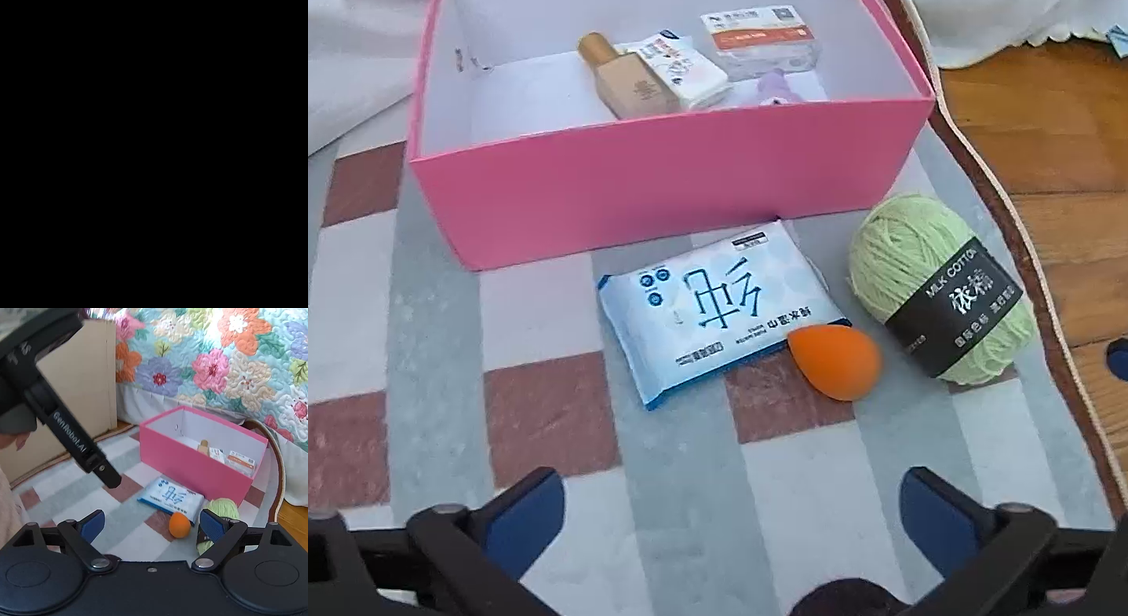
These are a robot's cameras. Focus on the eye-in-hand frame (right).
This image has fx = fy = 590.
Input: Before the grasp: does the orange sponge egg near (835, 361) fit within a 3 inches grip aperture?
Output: yes
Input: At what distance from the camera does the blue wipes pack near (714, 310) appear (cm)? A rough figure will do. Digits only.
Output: 32
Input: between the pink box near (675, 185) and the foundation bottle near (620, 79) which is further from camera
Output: foundation bottle
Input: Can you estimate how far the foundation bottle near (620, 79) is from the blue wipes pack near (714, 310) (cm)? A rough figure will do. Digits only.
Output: 18
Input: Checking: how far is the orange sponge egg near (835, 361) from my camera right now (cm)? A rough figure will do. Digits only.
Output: 30
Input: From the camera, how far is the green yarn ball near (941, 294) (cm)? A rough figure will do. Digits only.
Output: 29
